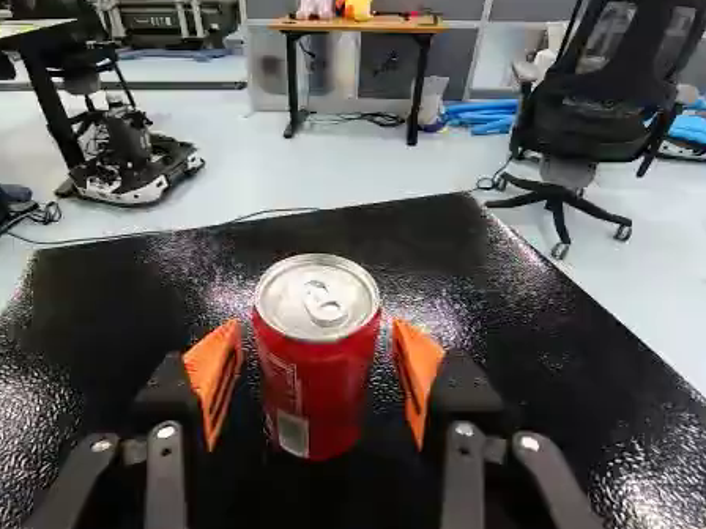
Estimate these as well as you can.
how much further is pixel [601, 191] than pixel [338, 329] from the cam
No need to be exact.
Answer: about 2.1 metres
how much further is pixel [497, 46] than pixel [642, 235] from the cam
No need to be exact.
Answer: about 0.9 metres
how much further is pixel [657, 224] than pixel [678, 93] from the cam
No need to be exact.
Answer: about 0.4 metres
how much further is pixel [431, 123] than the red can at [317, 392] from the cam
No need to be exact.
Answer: about 2.6 metres
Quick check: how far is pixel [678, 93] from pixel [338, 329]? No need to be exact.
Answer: about 2.0 metres
